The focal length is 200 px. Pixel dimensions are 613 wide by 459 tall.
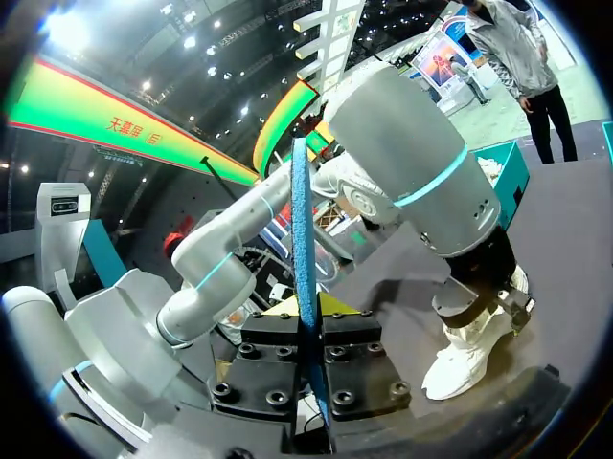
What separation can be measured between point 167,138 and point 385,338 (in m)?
6.44

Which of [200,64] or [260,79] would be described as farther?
[260,79]

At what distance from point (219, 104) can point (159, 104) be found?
6.437 feet

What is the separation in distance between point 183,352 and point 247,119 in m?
7.35

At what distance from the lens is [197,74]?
3654 mm

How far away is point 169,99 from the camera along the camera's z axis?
12.009 feet

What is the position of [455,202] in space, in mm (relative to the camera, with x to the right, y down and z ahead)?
(112, -14, 128)

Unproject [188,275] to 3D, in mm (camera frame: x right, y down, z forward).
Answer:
(-260, 118, 363)

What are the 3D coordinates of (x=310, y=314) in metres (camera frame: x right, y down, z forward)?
(0.000, 0.044, 0.087)

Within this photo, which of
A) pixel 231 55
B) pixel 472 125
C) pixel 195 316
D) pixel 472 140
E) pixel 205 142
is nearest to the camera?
pixel 195 316

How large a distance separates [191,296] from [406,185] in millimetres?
445

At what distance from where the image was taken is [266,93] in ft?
19.20

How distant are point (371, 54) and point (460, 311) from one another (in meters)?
9.40

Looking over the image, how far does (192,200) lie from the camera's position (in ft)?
21.24

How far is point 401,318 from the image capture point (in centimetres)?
50.3

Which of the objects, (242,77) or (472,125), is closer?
(472,125)

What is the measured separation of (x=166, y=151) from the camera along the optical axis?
4.68m

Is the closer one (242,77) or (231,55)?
(231,55)

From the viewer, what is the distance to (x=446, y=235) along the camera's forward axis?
0.14 meters

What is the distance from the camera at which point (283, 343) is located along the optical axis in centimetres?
7.4

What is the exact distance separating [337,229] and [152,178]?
6263 mm

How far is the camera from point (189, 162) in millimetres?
5688

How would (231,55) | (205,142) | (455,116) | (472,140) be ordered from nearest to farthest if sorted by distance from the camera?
(472,140) → (231,55) → (455,116) → (205,142)
